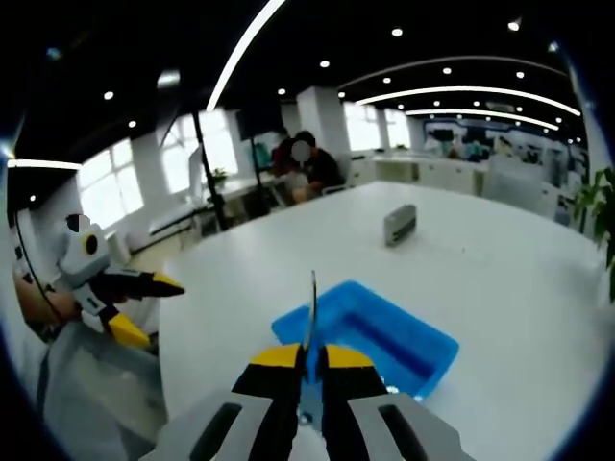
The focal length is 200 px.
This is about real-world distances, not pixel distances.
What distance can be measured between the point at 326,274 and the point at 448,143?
517.5 cm

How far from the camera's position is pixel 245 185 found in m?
2.154

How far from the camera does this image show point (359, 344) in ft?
0.741

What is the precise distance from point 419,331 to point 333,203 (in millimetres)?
689

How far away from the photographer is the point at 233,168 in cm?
371.1

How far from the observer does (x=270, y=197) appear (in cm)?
222.2

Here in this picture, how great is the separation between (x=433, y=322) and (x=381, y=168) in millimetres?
3205

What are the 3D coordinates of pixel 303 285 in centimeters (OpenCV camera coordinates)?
(-1.3, 7.3, 36.0)

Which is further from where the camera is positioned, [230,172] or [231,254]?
[230,172]

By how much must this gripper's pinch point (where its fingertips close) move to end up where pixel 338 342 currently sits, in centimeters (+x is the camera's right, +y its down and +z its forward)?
(3.2, 6.1, 10.9)

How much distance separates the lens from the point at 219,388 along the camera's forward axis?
0.609ft

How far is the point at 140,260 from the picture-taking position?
2.608m

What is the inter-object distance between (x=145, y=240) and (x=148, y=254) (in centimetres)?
52.6

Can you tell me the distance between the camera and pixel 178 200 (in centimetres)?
325.7

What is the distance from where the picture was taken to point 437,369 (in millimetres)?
128

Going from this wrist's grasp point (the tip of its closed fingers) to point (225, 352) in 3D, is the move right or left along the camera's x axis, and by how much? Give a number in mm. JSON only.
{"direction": "left", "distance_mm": 124}

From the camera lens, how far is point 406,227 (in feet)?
1.429

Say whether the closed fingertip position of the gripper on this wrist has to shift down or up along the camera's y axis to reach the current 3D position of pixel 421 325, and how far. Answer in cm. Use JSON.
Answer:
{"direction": "down", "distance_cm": 2.1}

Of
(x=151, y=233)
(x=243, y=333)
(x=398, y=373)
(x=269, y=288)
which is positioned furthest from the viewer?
(x=151, y=233)

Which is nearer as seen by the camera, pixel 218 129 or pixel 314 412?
pixel 314 412

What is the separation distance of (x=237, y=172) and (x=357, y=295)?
4150 mm

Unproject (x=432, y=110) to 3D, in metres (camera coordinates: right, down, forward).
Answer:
(3.493, -3.839, 4.068)

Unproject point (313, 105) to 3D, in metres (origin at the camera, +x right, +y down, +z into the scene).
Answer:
(0.059, -2.556, 3.072)

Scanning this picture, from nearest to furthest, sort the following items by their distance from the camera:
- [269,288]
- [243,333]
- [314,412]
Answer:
[314,412] → [243,333] → [269,288]

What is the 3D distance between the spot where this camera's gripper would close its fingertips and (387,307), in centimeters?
12.1

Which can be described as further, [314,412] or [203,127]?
[203,127]

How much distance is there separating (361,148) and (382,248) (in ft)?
16.800
